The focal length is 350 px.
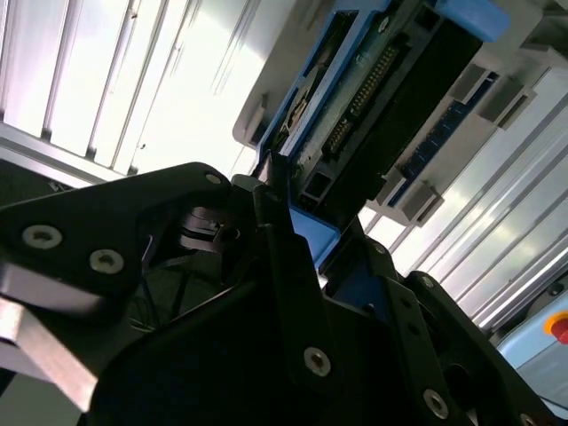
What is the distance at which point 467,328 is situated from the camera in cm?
10.6

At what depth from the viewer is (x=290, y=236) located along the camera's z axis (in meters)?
0.098

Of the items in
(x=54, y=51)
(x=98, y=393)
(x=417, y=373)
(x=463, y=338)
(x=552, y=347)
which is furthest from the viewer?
(x=552, y=347)

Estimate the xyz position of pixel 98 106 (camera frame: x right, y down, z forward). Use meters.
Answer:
(-0.162, -0.092, 0.306)

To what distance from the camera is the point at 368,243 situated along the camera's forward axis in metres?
0.130

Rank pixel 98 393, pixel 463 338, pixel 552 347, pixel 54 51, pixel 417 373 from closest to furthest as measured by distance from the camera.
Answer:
pixel 98 393 → pixel 417 373 → pixel 463 338 → pixel 54 51 → pixel 552 347

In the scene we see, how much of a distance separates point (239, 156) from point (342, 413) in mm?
285

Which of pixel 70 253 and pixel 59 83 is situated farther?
pixel 59 83

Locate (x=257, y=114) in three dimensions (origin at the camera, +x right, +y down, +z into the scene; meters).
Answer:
(-0.019, -0.074, 0.269)

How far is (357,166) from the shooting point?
0.124 meters

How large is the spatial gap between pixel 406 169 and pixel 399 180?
0.67 inches

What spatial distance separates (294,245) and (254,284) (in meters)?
0.016

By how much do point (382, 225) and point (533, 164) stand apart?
0.518 feet

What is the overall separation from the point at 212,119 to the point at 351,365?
27.4cm

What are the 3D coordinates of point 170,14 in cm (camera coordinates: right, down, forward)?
(-8.7, -15.3, 27.2)

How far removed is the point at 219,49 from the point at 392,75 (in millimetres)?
213

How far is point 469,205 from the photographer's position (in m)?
0.364

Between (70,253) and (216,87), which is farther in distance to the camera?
(216,87)

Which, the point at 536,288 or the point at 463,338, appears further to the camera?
the point at 536,288

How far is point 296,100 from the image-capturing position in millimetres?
202

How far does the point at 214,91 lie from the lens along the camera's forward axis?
0.302 metres

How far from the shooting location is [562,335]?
0.381 meters

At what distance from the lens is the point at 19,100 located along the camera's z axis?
0.301 metres
